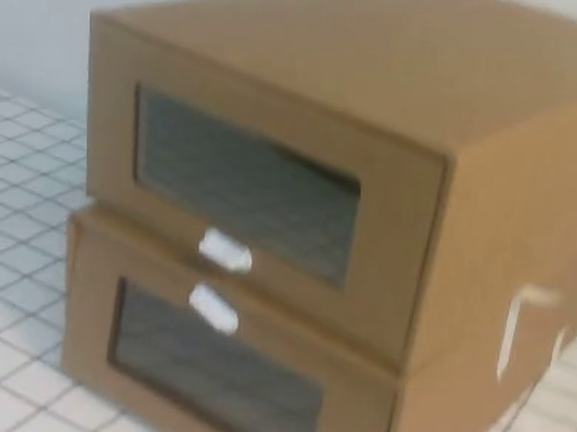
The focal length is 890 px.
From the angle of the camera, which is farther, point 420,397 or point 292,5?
point 292,5

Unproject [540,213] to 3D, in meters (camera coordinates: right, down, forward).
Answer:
(0.164, -0.001, 0.570)

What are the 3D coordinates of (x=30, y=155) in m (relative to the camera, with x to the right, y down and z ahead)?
(-0.298, -0.071, 1.047)

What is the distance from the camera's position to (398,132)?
18.06 inches

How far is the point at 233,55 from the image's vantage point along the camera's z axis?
0.54 m

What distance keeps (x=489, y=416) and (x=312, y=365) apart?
0.20 m

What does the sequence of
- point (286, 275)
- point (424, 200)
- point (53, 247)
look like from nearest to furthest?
point (424, 200) → point (286, 275) → point (53, 247)

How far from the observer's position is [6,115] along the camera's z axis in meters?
1.14

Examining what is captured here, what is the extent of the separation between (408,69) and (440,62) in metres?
0.03

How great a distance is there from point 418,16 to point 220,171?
0.743 ft

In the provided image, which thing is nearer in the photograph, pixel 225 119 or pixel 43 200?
pixel 225 119

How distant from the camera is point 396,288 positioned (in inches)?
19.06

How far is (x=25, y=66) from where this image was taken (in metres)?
1.17

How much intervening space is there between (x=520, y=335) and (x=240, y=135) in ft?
0.86

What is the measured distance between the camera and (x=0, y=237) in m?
0.87

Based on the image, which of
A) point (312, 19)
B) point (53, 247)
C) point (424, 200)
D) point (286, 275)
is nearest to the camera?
point (424, 200)

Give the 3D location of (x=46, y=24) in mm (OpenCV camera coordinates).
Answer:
(-300, -239, 1122)

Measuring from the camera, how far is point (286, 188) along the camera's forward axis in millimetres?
531

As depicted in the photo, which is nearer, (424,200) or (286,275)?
(424,200)

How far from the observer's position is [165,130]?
57.8 cm

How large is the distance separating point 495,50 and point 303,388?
26.9 centimetres

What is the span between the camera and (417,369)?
0.50 meters

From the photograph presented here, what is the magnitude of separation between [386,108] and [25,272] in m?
0.46
